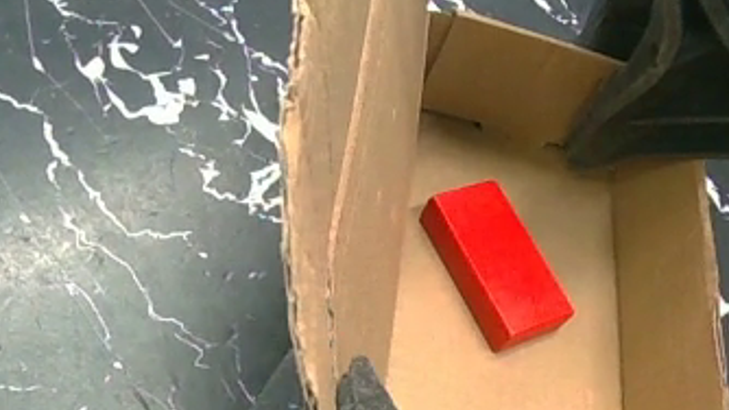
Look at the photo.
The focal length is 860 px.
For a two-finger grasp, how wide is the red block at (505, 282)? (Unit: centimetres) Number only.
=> 3.1
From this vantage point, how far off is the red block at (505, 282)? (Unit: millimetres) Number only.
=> 290
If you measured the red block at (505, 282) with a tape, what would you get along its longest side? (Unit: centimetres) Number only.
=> 5.8
